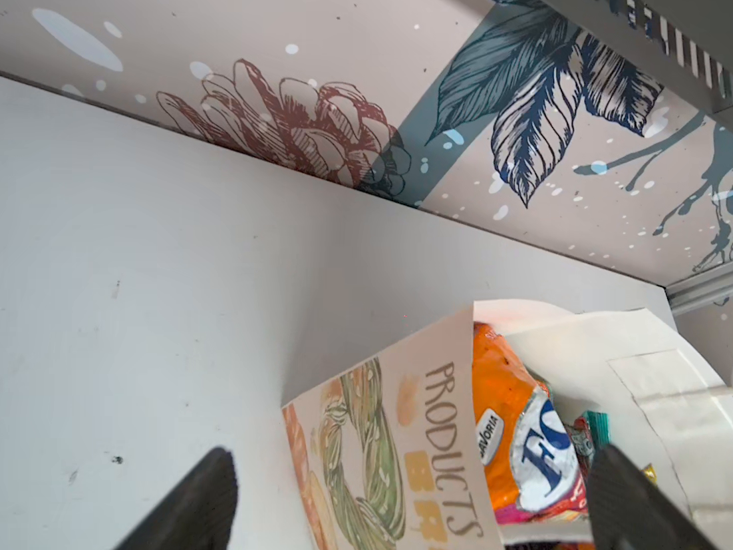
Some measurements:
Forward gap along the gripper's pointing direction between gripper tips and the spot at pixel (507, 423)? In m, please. 0.068
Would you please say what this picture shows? It shows an open, printed paper bag or box holding colourful packets on a pale surface, next to a wall with a floral pattern.
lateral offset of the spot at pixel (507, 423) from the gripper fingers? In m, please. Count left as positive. -0.042
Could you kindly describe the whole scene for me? A pale, slightly marked surface runs up to a wall decorated with flowers, leaves and paint-like splashes. On the surface is an open paper container printed with food drawings and lettering, with brightly coloured packets inside. Blurry dark shapes, likely the gripper's fingers, appear at the bottom edge.
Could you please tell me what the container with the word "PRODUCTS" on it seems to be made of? Paper or thin cardboard
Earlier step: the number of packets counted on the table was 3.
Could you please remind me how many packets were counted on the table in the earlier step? 3 packets
